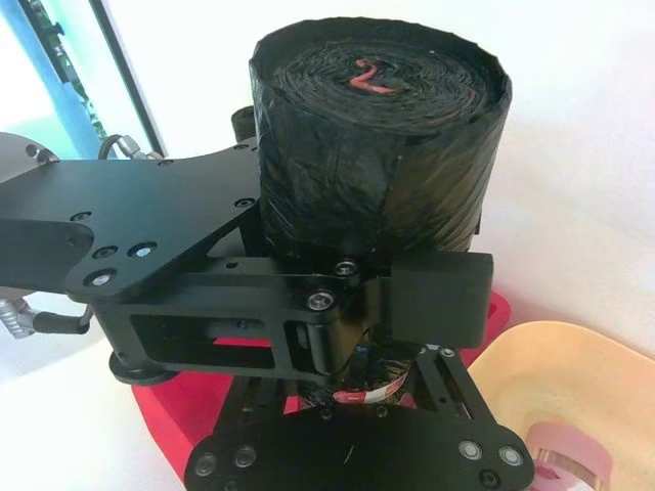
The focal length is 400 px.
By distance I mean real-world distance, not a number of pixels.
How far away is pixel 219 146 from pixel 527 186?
48.7 cm

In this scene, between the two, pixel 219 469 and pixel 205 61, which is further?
pixel 205 61

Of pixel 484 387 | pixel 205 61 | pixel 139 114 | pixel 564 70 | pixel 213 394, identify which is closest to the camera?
pixel 564 70

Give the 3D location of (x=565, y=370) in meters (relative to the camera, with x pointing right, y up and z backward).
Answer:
(0.174, -0.092, -0.294)

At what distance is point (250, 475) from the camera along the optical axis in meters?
0.099

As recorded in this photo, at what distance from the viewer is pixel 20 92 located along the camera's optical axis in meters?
1.459

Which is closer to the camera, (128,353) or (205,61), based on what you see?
(128,353)

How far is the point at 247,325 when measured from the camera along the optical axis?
0.291ft

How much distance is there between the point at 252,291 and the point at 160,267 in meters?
0.022

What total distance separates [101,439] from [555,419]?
36.8cm

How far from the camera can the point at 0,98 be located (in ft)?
4.709

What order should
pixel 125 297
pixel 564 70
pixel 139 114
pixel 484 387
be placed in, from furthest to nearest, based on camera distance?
pixel 139 114 > pixel 484 387 > pixel 564 70 > pixel 125 297

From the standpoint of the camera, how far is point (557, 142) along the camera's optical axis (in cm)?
24.1

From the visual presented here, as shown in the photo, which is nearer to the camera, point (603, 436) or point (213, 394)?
point (603, 436)

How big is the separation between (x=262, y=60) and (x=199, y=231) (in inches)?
1.74

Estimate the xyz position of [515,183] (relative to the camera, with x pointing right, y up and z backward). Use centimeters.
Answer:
(12.9, 4.3, -27.9)

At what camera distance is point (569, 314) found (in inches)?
11.68

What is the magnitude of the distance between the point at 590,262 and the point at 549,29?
149 millimetres

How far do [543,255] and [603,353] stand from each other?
2.96 inches

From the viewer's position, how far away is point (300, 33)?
92 millimetres

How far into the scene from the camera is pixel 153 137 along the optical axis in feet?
2.838

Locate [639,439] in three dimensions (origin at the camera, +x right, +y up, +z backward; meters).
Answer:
(0.214, -0.134, -0.276)

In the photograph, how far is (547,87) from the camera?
230 millimetres
